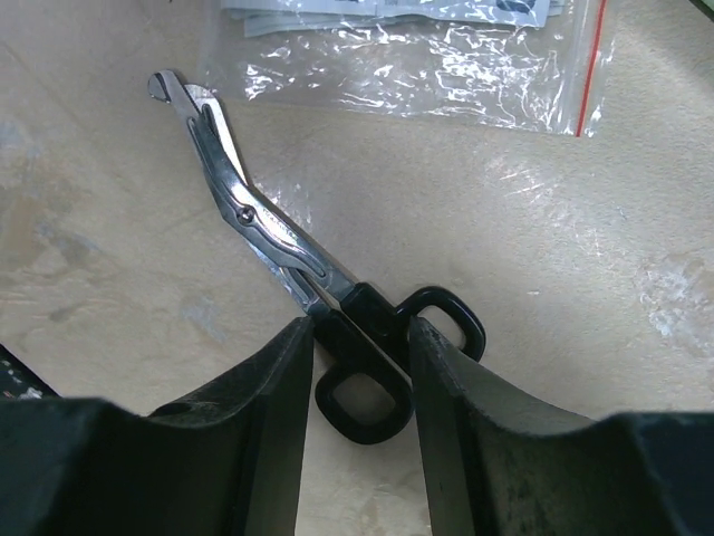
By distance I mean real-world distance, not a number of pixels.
Question: Can you measure the spot at pixel [440, 460] to the spot at pixel [629, 303]?
Answer: 94 mm

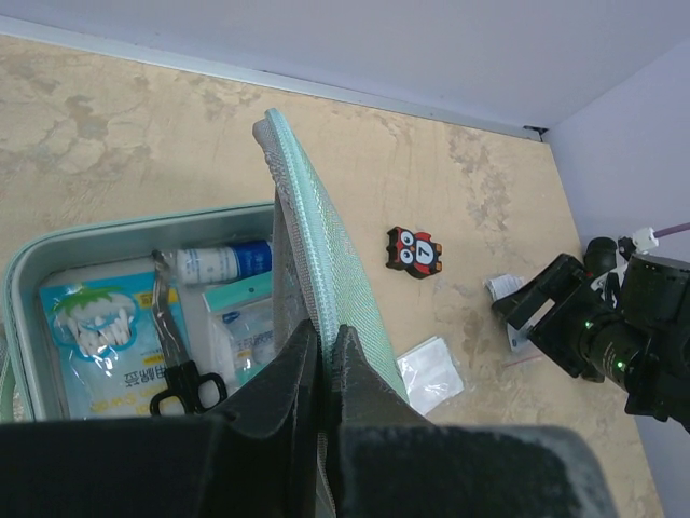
Question: Can you measure the spot at pixel [391, 221] to the spot at pixel [539, 188]?
Answer: 320 mm

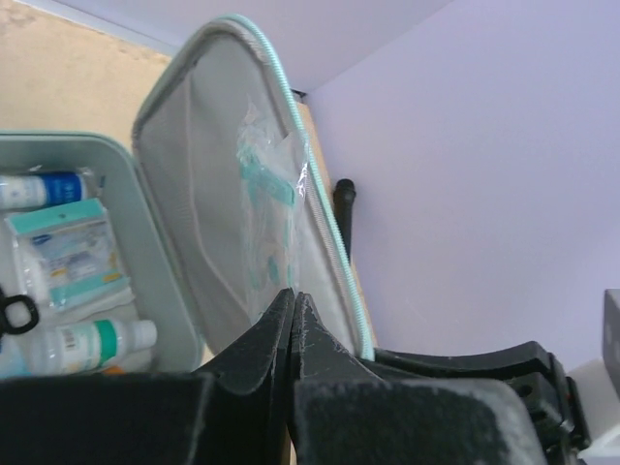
Question: Can you measure the spot at pixel [207, 306] to the spot at pixel [585, 15]?
Answer: 718 mm

